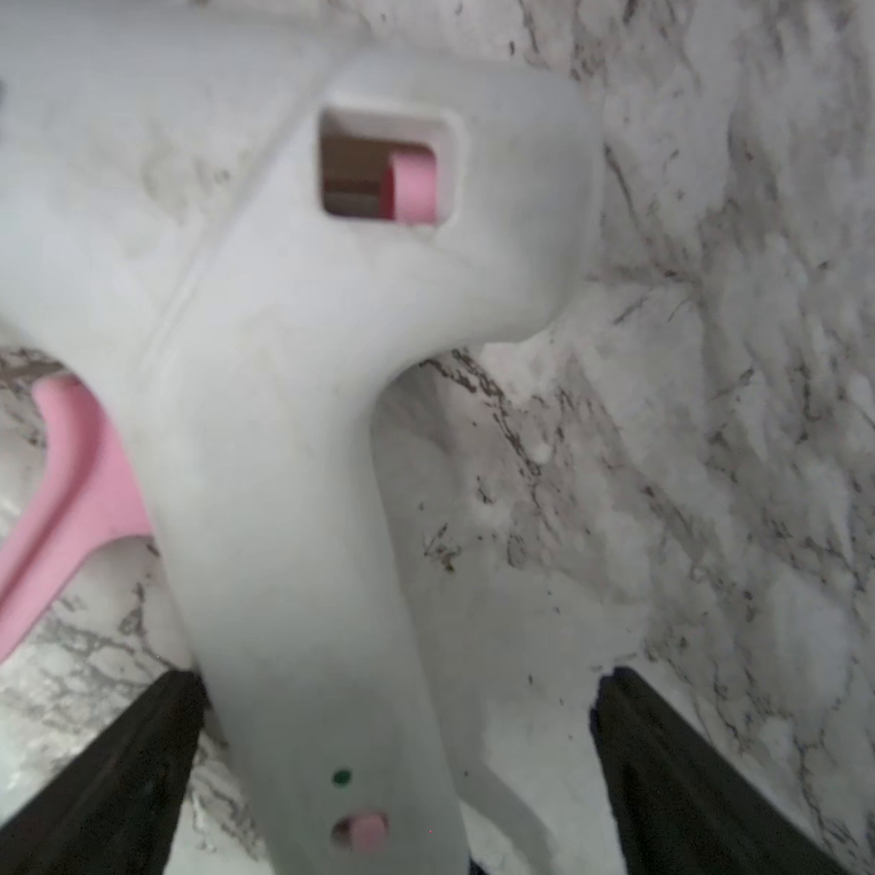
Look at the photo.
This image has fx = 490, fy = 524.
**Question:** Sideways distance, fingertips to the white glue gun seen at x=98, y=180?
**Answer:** Left 3.6 cm.

